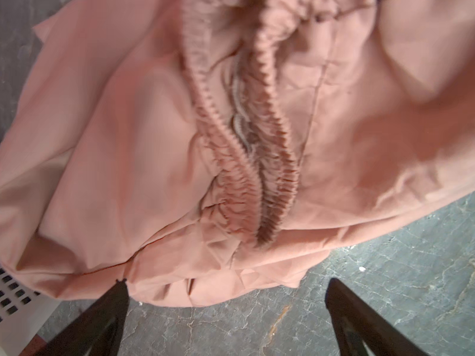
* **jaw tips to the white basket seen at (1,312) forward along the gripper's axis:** 6.8 cm.
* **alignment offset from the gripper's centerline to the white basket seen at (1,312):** Left: 23.2 cm; down: 12.2 cm.
